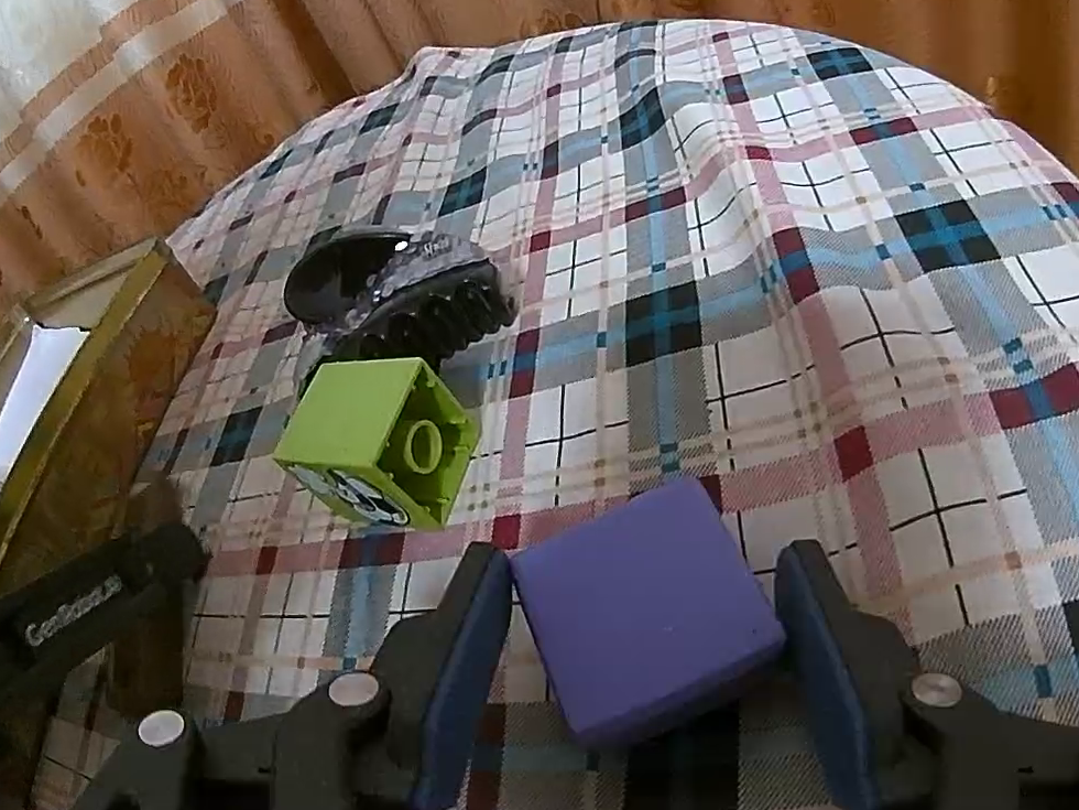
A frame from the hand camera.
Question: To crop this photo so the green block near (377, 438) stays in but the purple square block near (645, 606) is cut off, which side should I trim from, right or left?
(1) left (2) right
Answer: 2

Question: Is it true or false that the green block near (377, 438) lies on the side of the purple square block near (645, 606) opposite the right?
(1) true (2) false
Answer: 1

